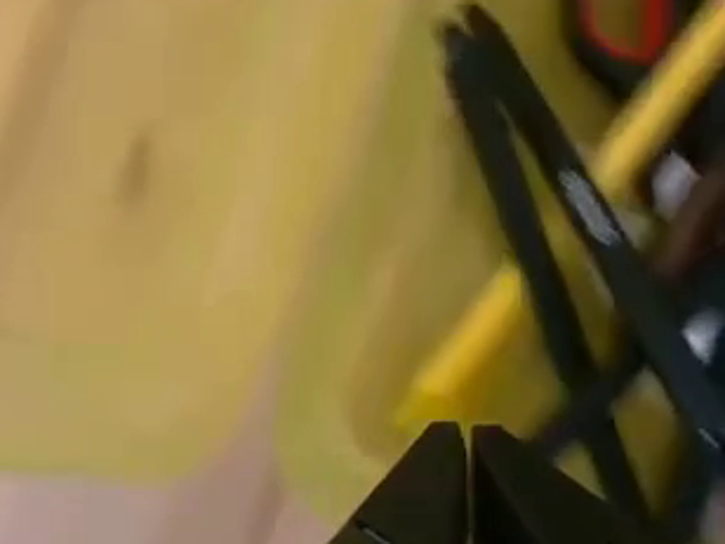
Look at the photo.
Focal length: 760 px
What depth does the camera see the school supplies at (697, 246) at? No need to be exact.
I'd estimate 182 mm.

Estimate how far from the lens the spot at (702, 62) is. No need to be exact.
Roughly 195 mm.

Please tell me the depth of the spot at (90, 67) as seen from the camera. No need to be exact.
The spot at (90, 67) sits about 241 mm away.

